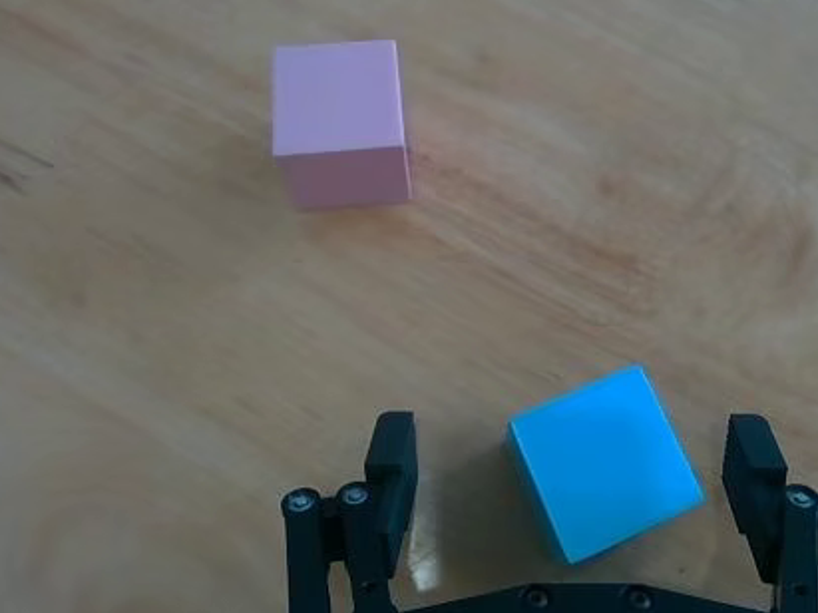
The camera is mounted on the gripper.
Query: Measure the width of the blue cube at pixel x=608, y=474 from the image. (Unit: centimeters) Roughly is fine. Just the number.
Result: 3
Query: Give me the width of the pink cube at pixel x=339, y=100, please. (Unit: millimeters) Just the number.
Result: 29
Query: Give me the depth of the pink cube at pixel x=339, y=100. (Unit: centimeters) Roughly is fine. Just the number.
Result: 18
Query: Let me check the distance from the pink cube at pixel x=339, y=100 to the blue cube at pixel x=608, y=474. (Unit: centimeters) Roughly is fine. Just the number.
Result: 10
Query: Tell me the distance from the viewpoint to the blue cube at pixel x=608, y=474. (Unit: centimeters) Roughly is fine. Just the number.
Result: 15
